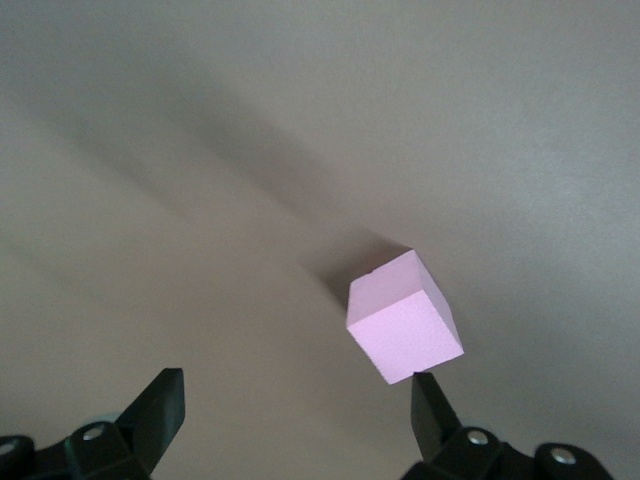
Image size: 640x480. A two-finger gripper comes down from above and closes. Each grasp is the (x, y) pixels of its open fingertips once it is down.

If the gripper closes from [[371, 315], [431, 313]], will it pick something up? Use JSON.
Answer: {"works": false, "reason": "too_narrow"}

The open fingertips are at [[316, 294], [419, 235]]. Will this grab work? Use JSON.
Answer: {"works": false, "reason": "misses"}

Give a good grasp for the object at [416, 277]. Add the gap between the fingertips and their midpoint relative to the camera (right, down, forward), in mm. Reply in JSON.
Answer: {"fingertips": [[340, 315], [463, 314]], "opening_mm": 89, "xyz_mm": [57, 52, 285]}

